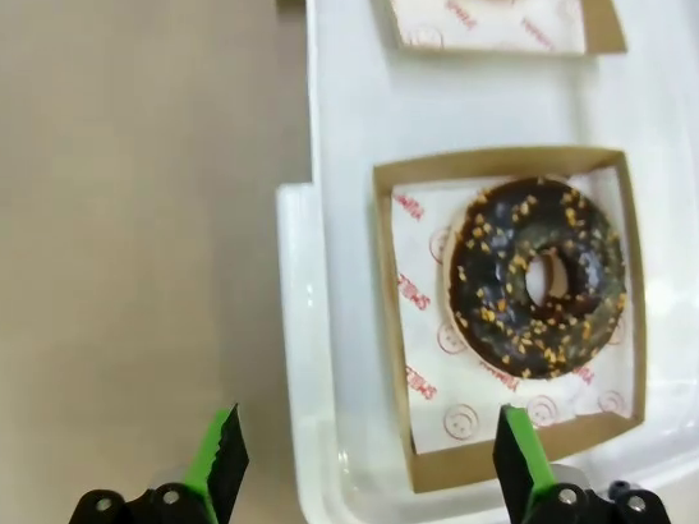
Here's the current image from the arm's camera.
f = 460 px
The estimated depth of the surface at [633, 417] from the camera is 20 centimetres.
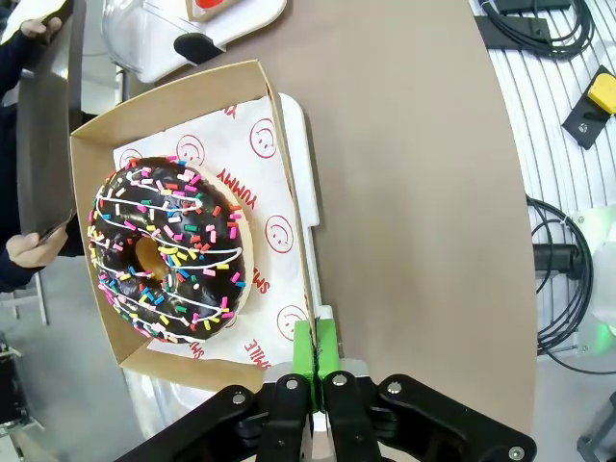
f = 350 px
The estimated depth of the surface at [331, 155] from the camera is 43 centimetres.
